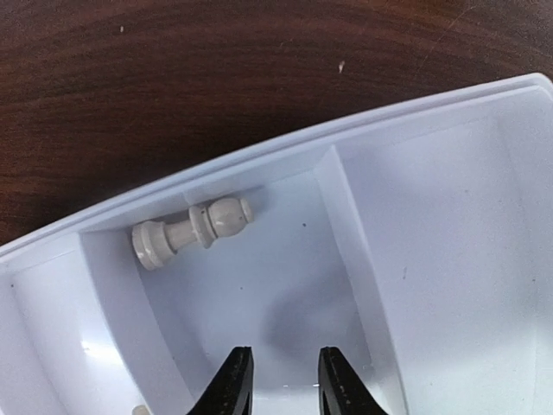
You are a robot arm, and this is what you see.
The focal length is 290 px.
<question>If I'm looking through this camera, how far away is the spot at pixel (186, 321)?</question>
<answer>It's about 104 mm away.</answer>
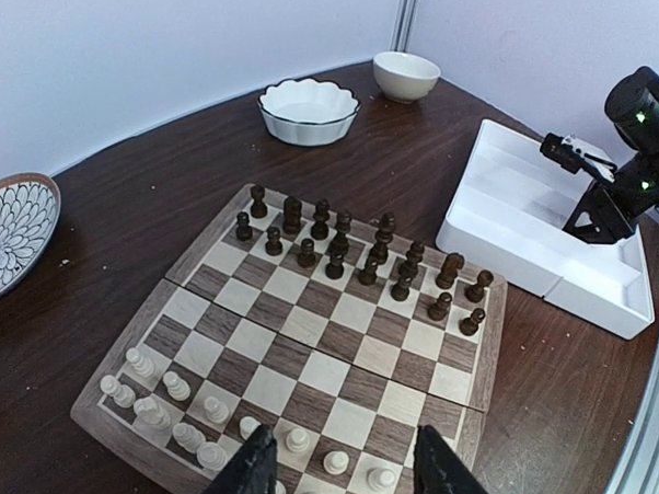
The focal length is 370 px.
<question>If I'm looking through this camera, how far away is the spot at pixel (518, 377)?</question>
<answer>It's about 289 mm away.</answer>
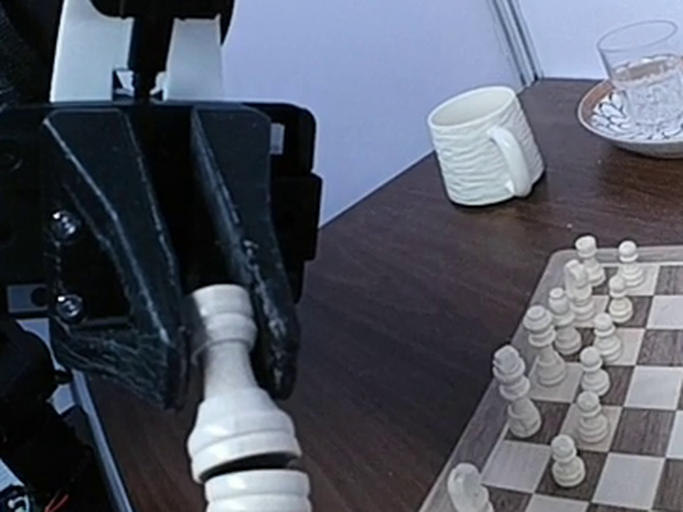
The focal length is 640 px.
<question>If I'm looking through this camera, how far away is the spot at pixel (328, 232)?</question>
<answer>It's about 696 mm away.</answer>
